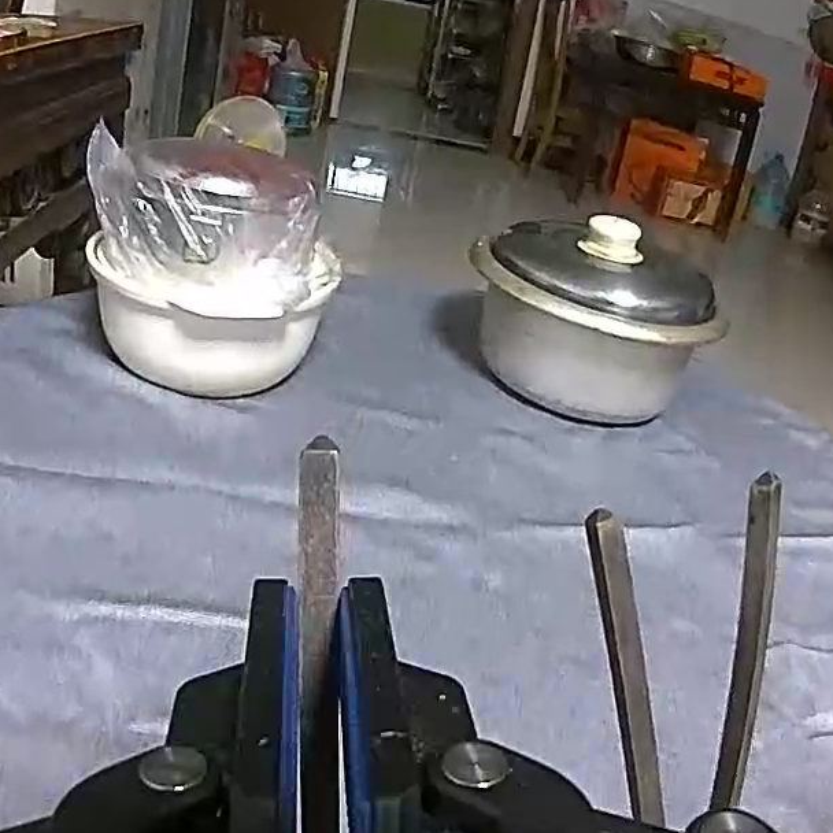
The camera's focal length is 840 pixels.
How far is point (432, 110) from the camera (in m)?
4.85
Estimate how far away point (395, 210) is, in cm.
323.8
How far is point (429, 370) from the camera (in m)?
0.67
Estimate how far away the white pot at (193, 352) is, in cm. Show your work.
Physical size ≈ 14.9 cm
Edges: (99, 307), (313, 339)
Size in pixels = √((313 - 99)² + (339 - 307)²) = 216 px
Depth = focal length × physical size / size in pixels = 840 × 14.9 / 216 = 57.9 cm
